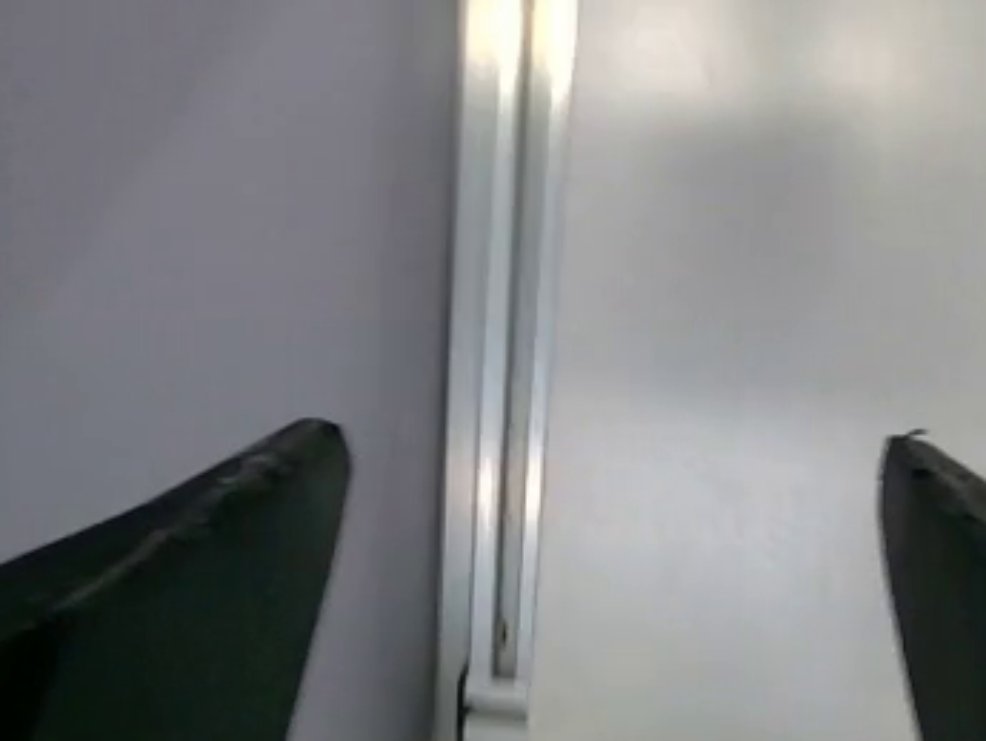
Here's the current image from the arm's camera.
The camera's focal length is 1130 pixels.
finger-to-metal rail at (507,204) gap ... 25.0 centimetres.
